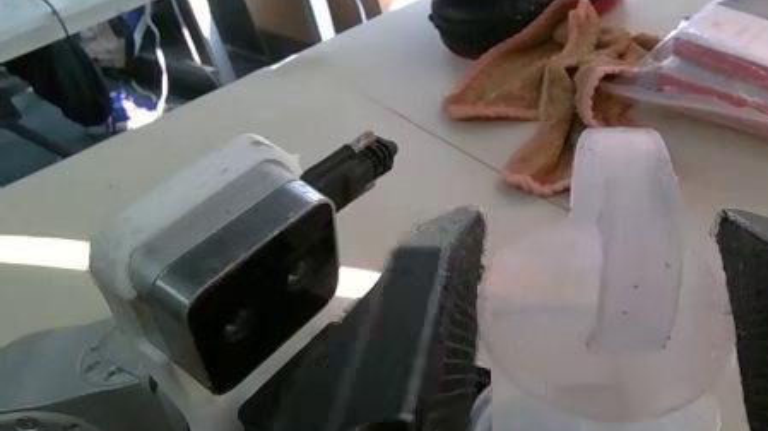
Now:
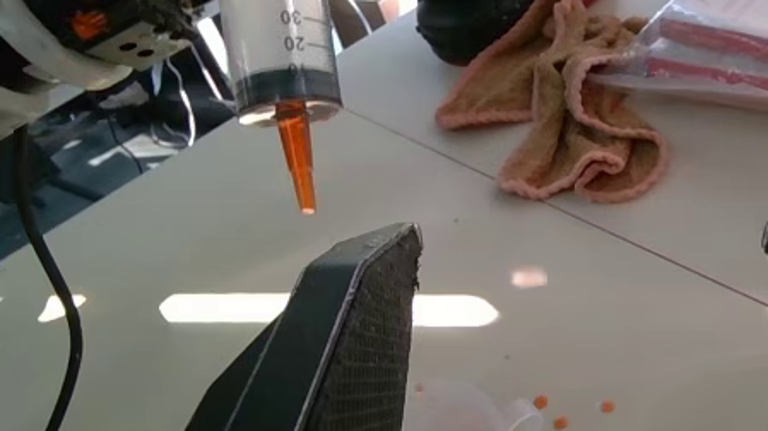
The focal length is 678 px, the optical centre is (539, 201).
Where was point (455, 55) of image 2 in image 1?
[466, 48]
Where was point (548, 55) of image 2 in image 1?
[560, 59]
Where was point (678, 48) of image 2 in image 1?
[688, 68]
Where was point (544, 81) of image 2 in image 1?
[554, 83]
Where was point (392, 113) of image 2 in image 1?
[398, 97]
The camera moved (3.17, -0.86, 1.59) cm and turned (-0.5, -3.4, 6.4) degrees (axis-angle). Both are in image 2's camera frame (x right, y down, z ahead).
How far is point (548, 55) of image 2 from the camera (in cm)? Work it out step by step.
Match in image 1: (560, 59)
Lens distortion: small
With the camera's turn undone = (560, 59) rotated by (0.5, 3.4, -6.4) degrees = (584, 49)
Parallax in x = 584 − 548 = 36 px
Pixels from centre = 584 − 539 = 45 px
Depth = (focal length × move right − pixels from centre × move ahead) / parallax = (678 × 3.17 − 45 × 1.59) / 36 = (2149.26 − 71.55) / 36 = 2077.71 / 36 = 57.7 cm
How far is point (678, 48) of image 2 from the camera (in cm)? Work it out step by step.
Match in image 1: (688, 68)
Lens distortion: small
With the camera's turn undone = (688, 68) rotated by (0.5, 3.4, -6.4) degrees = (715, 42)
Parallax in x = 715 − 678 = 37 px
Pixels from centre = 715 − 539 = 176 px
Depth = (focal length × move right − pixels from centre × move ahead) / parallax = (678 × 3.17 − 176 × 1.59) / 37 = (2149.26 − 279.84) / 37 = 1869.42 / 37 = 50.5 cm
